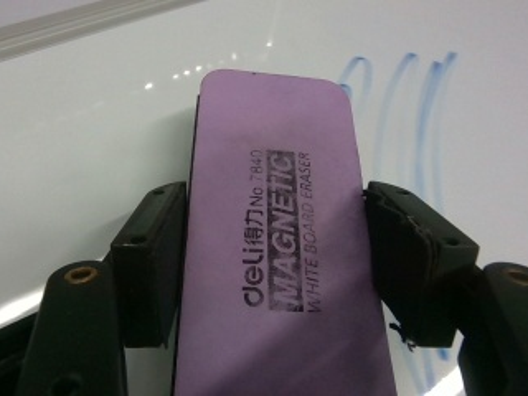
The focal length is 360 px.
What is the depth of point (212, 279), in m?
0.08
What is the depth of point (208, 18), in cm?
17.4
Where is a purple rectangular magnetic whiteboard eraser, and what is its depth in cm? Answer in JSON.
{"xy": [282, 335], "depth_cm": 7.6}
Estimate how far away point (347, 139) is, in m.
0.10
